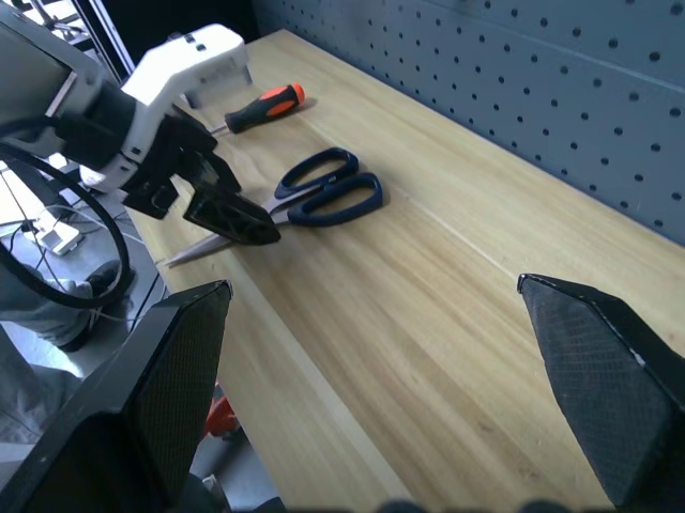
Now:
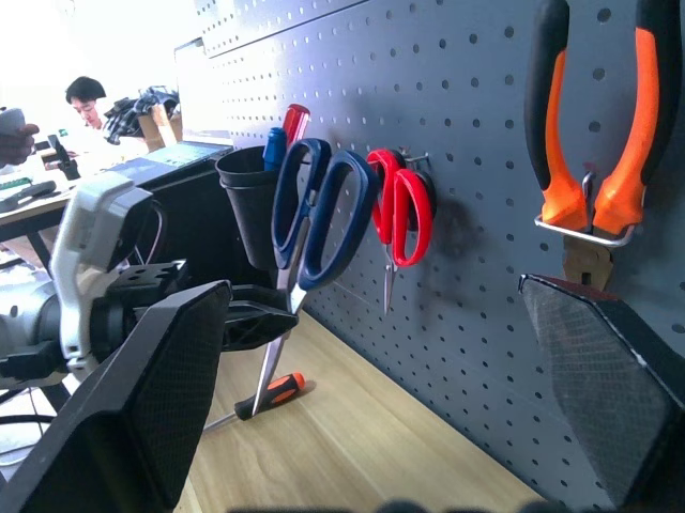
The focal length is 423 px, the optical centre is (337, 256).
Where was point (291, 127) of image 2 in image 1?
out of view
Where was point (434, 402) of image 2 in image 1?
[456, 109]
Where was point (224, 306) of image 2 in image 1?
on the gripper
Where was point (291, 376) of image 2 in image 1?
[289, 86]
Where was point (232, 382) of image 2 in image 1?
[219, 102]
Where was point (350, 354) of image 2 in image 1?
[355, 74]
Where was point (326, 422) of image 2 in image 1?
[333, 133]
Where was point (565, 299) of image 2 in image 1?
on the gripper
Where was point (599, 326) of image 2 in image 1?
on the gripper
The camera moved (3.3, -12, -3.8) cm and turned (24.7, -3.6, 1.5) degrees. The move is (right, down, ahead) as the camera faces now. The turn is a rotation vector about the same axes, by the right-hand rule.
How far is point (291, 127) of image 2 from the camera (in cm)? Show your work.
Same point in image 1: out of view, so can't triangulate
Depth ~ 38.6 cm
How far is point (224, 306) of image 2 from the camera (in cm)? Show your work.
Same point in image 1: it moves with the camera, so can't triangulate
Depth ~ 10.3 cm
